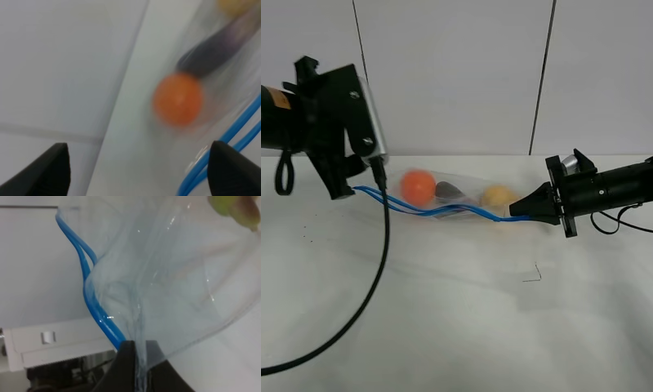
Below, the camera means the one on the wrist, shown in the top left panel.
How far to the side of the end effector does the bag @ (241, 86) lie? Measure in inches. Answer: Close to 6.2 in right.
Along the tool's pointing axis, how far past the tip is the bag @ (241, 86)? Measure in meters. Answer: Something like 0.241 m.
